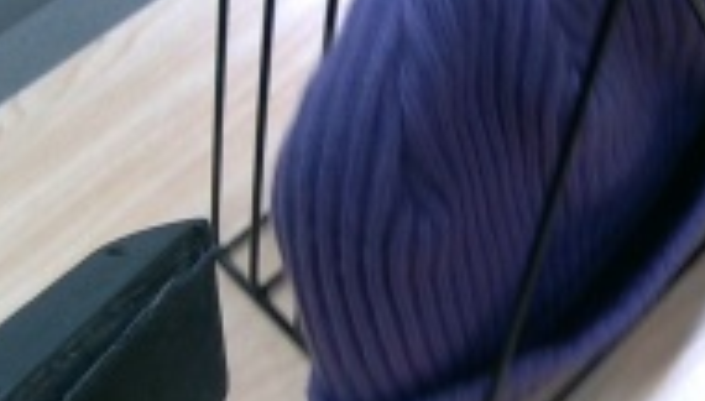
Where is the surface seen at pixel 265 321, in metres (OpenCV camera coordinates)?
(-0.034, 0.050, 0.343)

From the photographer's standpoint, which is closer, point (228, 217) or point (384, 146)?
point (384, 146)

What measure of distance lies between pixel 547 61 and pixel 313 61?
0.832 feet

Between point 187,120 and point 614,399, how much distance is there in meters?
0.254

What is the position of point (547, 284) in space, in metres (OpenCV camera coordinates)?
(0.062, 0.027, 0.252)

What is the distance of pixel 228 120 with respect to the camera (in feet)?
1.377

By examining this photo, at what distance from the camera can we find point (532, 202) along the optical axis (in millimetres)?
213

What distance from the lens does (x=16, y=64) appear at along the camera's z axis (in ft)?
4.785

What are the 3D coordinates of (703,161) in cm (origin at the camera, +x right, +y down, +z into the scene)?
(12.4, -1.4, 26.9)

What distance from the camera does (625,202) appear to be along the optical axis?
25.6 centimetres

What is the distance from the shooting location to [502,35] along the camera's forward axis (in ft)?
0.592

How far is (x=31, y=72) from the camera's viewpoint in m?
1.440

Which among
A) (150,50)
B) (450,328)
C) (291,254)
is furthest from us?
(150,50)

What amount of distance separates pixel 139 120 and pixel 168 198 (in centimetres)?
5.9

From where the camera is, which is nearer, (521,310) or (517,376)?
(521,310)

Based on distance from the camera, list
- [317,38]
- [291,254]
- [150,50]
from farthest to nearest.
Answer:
[150,50], [317,38], [291,254]

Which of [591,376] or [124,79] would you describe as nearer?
[591,376]

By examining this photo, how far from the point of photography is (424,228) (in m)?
0.198

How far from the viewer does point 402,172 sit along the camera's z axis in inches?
7.37

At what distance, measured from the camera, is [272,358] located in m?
0.332

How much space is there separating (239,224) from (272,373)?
7.9 centimetres

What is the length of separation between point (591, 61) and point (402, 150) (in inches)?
1.95
